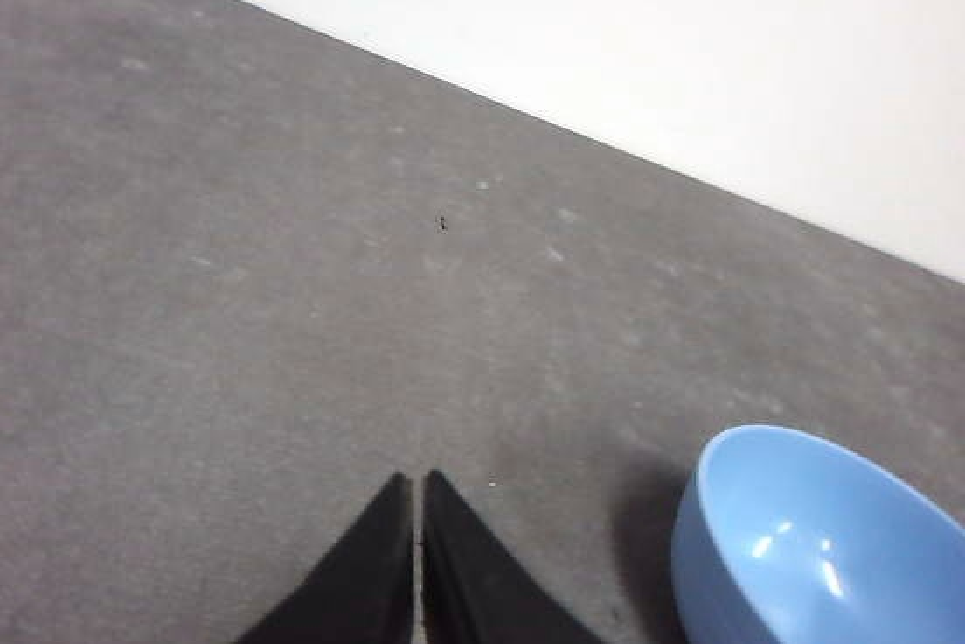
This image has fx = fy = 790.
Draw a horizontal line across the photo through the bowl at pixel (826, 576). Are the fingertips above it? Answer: Yes.
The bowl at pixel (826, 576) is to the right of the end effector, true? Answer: Yes
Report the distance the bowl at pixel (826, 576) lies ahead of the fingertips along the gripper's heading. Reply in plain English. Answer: 15.0 cm.
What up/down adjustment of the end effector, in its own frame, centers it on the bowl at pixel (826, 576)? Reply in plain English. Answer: About 13.7 cm down.
